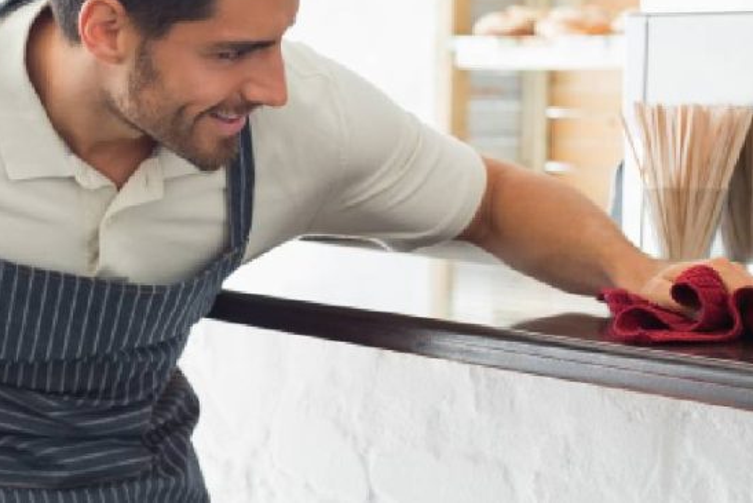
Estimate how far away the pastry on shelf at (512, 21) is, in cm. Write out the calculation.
Endpoints: (475, 21), (540, 20)
Physical size: about 24.3 cm
Size in the image = sqrt((540 - 475)^2 + (21 - 20)^2) = 65 px
Focal length: about 1650 px
Distance from the camera = focal length * physical size / size in the image = 1650 * 24.3 / 65 = 616.8 cm
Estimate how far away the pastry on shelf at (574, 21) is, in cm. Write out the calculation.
Endpoints: (536, 22), (614, 19)
Physical size: about 28.1 cm
Size in the image = sqrt((614 - 536)^2 + (22 - 19)^2) = 78 px
Distance from the camera = focal length * physical size / size in the image = 1650 * 28.1 / 78 = 594.4 cm
